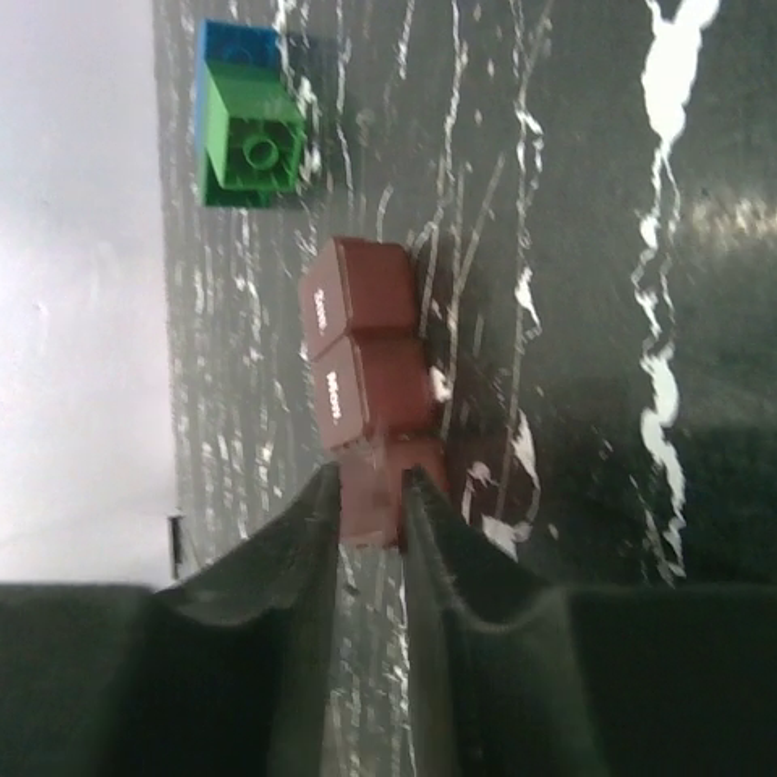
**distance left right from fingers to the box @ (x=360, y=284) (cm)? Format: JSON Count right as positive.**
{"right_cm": -0.3}

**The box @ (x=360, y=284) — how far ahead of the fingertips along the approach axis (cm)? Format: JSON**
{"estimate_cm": 5.4}

